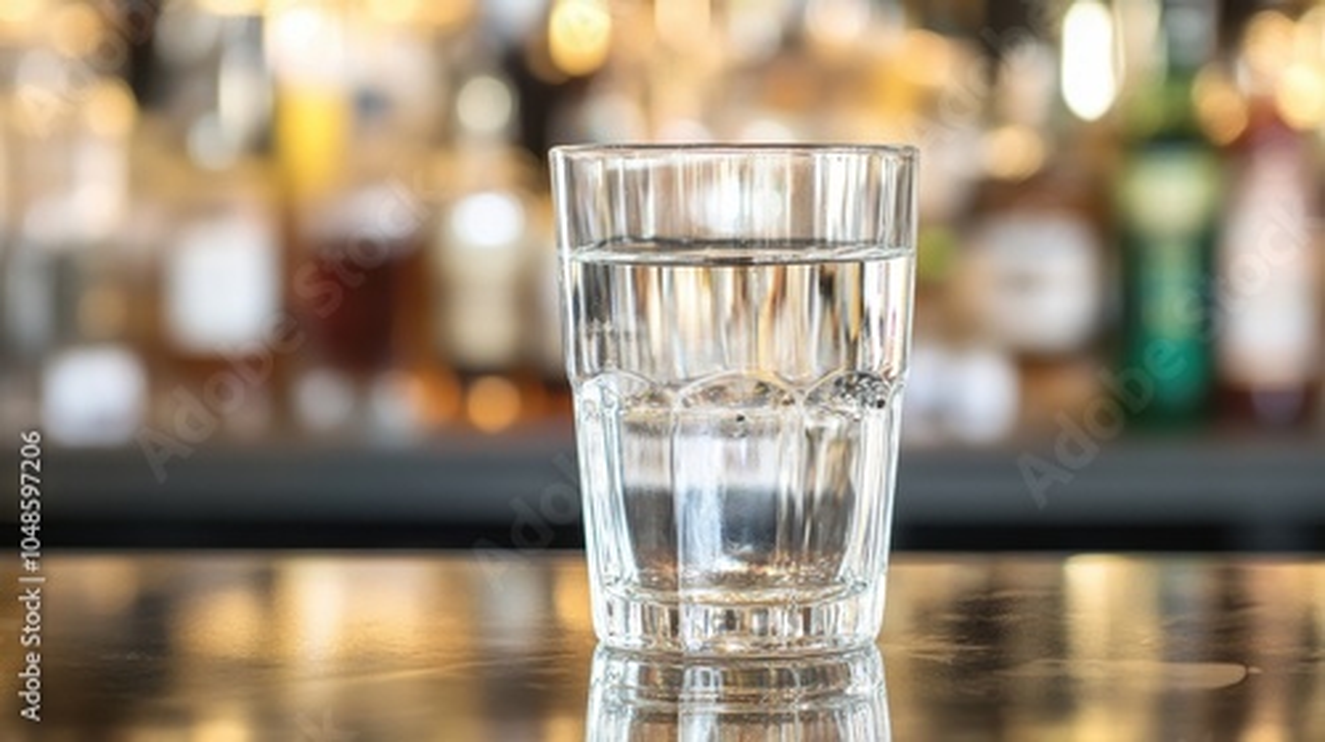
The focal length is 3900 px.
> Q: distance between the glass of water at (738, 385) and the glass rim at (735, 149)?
about 2.2 in
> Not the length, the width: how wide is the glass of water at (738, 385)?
about 3.1 in
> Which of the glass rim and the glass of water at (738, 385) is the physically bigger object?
the glass of water
